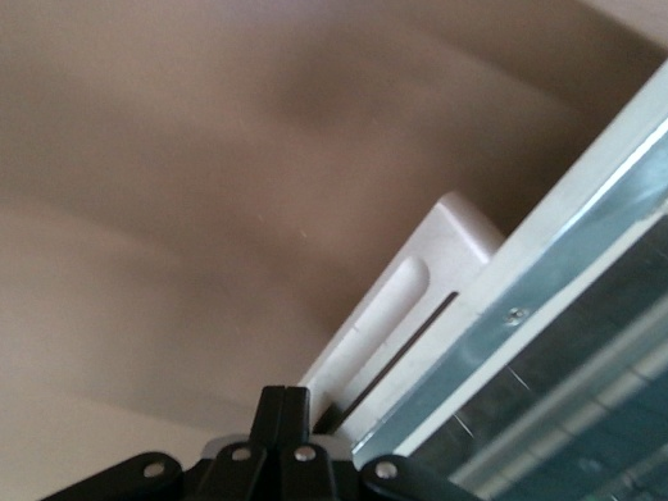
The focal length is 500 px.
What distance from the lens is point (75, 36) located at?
184mm

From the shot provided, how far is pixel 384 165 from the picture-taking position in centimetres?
21.8

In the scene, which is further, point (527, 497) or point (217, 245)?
point (527, 497)

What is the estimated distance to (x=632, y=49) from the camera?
0.19 m

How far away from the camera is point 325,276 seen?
25.2cm

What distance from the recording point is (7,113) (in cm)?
20.0

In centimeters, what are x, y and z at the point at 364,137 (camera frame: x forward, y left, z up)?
(21.1, -1.3, 4.8)

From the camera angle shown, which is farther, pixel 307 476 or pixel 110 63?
pixel 110 63

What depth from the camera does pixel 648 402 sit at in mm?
232

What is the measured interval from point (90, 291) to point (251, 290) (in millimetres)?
84

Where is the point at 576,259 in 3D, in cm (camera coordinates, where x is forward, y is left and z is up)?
(12.0, -5.8, -0.2)

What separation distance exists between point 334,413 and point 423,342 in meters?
0.06

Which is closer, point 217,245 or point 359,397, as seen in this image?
point 359,397

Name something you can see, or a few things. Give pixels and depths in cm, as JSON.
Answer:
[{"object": "oven door", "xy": [576, 337], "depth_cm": 20.4}]

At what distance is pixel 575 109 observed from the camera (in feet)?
0.68

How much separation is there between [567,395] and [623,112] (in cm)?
15.6

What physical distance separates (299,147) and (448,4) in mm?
81

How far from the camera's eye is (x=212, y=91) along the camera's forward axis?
0.20 m
